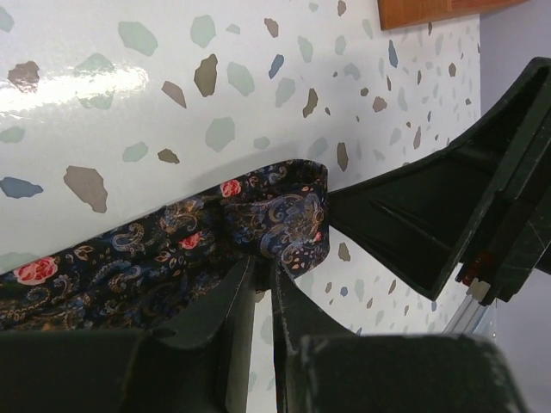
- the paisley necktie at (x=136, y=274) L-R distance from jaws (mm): left 50
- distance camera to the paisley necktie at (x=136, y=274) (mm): 134
